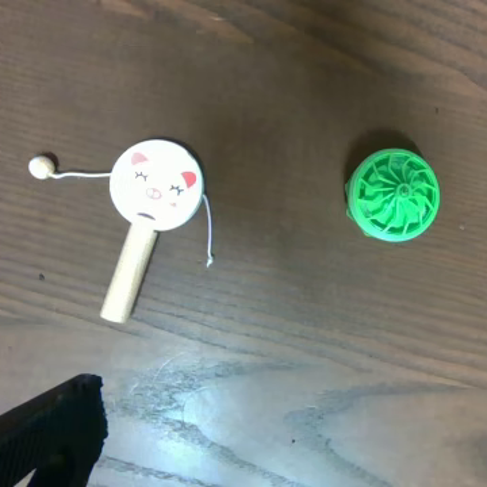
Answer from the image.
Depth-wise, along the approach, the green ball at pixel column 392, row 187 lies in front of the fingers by 6.3 in.
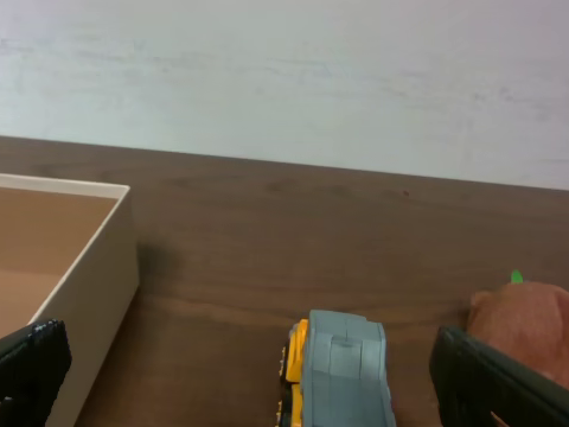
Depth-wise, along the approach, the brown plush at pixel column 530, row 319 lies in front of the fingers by 4.5 in.
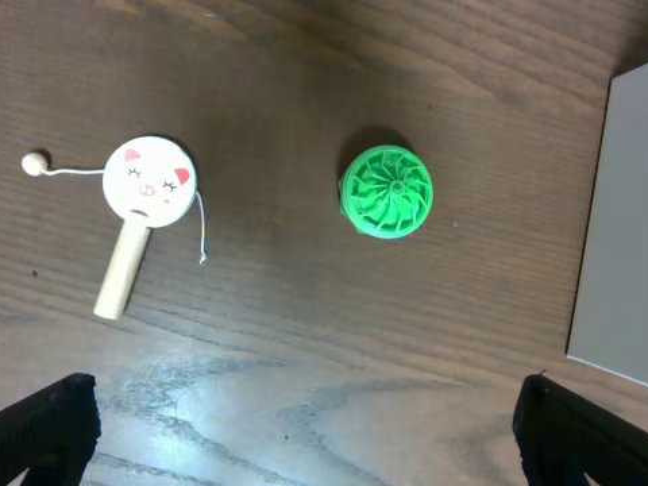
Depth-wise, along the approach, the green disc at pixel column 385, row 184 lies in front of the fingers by 6.2 in.
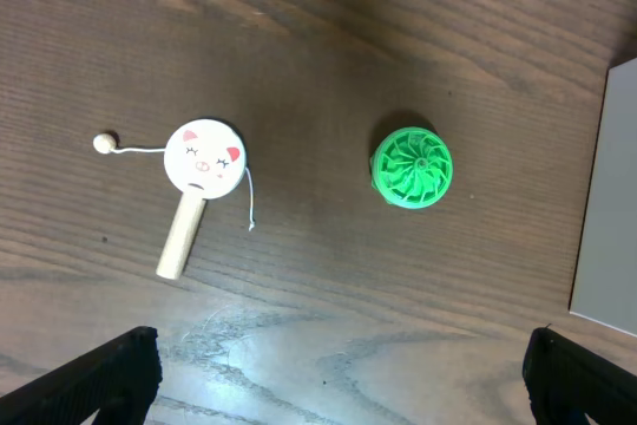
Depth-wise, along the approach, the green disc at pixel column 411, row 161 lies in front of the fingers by 6.2 in.
